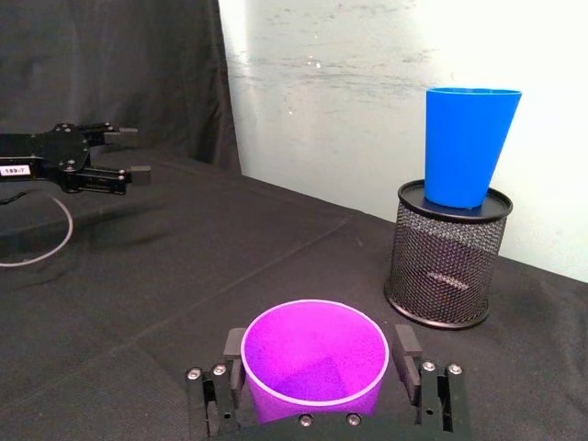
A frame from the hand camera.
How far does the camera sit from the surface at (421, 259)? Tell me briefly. Approximately 27.6 cm.
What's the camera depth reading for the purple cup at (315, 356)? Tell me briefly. 16.8 cm, roughly.
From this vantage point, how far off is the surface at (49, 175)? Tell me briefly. 32.9 cm.
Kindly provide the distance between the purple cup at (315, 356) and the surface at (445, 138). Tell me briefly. Straight line: 17.5 cm.
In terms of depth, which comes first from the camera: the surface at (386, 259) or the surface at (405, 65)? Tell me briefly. Should be the surface at (386, 259).
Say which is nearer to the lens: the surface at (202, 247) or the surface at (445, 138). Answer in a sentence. The surface at (445, 138) is nearer the lens.
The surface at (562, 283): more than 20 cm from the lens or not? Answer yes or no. yes
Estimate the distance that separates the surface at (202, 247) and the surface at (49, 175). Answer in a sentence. It's about 16.3 cm.
